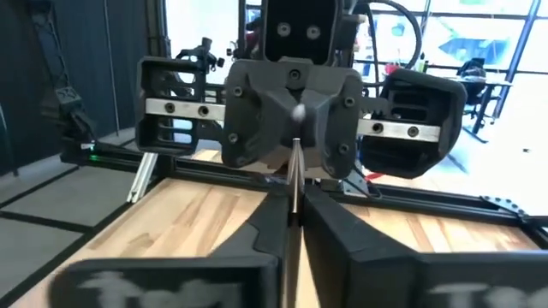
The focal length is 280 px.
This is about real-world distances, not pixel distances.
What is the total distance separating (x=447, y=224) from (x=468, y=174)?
2503 millimetres

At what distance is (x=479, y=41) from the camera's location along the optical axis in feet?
12.323

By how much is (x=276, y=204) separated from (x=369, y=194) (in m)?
0.514

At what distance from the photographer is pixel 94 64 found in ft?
8.484

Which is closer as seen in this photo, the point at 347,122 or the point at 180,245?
the point at 347,122

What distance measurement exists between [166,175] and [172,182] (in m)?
0.026

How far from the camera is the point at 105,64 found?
2691mm

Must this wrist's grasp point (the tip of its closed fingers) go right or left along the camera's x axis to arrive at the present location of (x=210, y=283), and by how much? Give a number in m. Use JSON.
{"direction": "left", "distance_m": 0.018}

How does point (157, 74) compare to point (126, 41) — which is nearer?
point (157, 74)

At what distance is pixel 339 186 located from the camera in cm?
57.3

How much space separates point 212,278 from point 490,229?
631 millimetres

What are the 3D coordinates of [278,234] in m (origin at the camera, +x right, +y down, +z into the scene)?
(0.002, 0.020, 0.067)

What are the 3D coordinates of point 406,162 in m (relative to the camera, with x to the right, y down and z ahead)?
(0.085, 0.007, 0.176)

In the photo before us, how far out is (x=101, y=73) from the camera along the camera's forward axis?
267.2cm

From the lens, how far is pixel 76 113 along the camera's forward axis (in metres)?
0.624

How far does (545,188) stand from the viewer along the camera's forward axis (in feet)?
7.610

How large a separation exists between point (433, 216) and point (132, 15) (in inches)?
128.93

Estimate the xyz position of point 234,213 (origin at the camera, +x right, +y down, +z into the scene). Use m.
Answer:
(-0.070, 0.115, 0.512)

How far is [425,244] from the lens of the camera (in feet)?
1.490

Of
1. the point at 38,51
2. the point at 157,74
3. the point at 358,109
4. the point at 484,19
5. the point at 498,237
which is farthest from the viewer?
the point at 484,19

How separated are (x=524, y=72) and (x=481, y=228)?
15.022ft

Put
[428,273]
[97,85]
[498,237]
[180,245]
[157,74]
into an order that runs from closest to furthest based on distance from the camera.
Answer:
1. [428,273]
2. [157,74]
3. [180,245]
4. [498,237]
5. [97,85]

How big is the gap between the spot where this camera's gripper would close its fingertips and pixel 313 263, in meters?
0.028

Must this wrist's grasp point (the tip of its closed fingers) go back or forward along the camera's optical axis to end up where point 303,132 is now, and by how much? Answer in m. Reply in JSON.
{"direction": "back", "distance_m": 0.021}

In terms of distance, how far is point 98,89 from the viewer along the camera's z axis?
2.677m

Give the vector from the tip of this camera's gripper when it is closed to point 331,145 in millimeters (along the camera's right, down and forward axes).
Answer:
(22, -21, 43)

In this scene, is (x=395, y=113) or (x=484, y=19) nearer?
(x=395, y=113)
